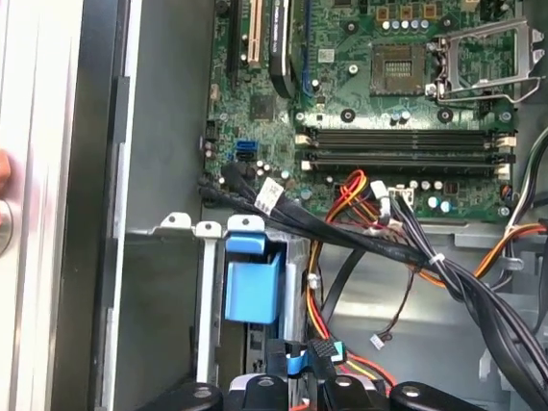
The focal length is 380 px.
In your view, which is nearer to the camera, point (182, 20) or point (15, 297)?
point (182, 20)

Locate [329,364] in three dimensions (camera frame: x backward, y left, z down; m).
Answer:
(-0.133, -0.019, 0.056)

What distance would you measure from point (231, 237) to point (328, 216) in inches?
3.83

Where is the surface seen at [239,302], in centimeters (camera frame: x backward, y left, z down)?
(-17.2, 1.5, 4.4)

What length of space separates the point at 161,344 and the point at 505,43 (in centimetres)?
34.0

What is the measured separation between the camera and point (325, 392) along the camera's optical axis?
11.0 cm

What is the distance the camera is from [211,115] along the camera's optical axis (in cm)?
33.2

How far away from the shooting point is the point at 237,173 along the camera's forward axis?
0.875 feet

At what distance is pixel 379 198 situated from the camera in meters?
0.24

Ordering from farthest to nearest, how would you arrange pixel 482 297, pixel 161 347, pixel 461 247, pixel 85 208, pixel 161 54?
1. pixel 461 247
2. pixel 161 347
3. pixel 161 54
4. pixel 482 297
5. pixel 85 208

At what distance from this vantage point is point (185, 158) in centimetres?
28.5

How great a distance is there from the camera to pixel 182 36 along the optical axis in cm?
27.3

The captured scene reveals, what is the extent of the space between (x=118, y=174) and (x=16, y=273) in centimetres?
28.6

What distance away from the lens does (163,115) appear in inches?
9.71

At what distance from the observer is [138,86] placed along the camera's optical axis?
0.685 feet

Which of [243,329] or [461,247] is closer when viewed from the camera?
[243,329]

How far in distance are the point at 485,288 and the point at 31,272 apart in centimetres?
39.8

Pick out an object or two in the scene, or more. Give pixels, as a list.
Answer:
- blue disk wire (296, 364)
